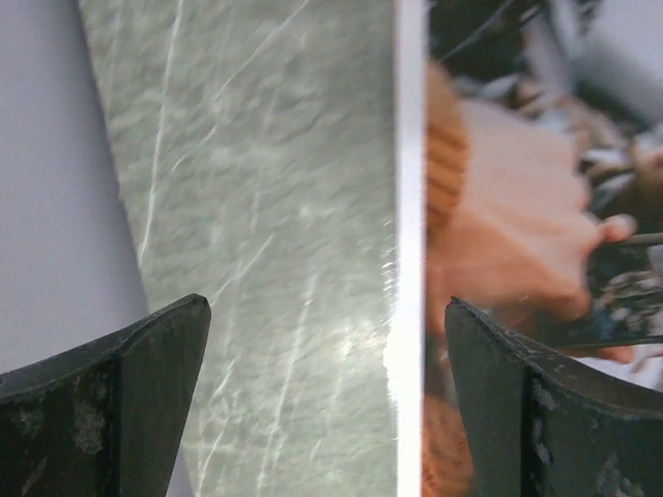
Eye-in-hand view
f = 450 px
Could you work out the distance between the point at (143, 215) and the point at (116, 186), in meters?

Somewhere around 0.029 m.

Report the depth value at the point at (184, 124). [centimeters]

The point at (184, 124) sits about 30.4 cm away.

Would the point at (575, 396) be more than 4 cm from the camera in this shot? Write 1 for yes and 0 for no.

1

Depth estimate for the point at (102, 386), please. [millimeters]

Somewhere near 84 mm.

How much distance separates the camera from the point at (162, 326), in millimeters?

Around 111 mm.

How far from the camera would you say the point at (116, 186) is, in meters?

Looks like 0.324 m.

